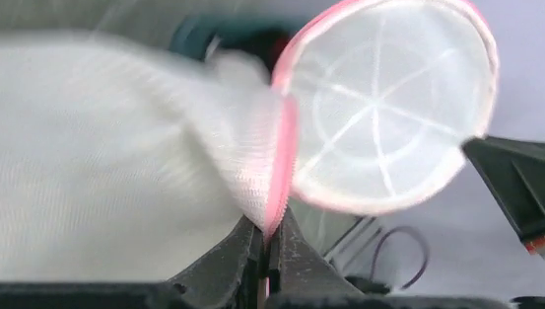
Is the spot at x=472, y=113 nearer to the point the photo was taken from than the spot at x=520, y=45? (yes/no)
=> yes
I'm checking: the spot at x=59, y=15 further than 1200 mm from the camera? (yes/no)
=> no
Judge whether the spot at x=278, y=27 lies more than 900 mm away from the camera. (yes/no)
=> no
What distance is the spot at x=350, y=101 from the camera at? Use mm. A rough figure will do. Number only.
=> 262
